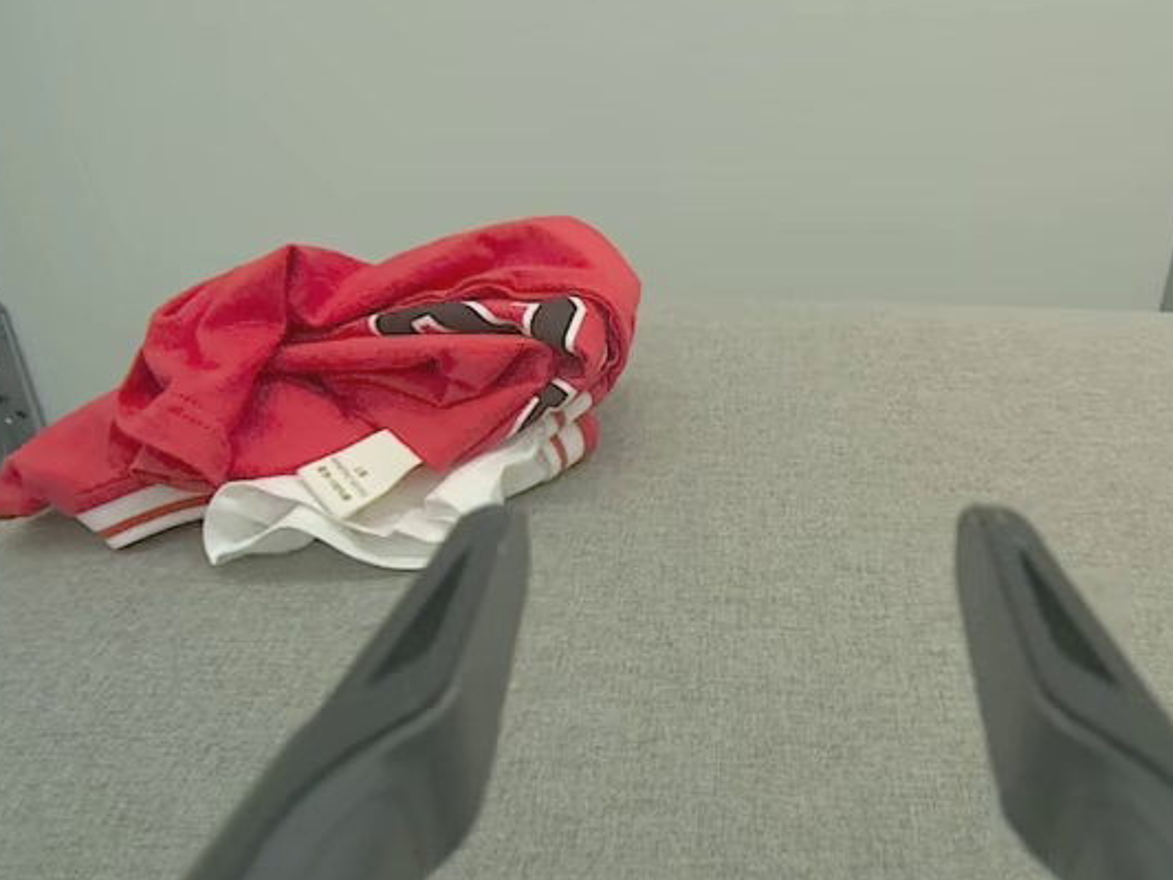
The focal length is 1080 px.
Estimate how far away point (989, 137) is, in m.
0.807
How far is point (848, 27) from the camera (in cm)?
77.3
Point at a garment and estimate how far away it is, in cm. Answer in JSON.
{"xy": [439, 346], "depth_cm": 34.7}
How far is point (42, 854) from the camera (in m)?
0.257
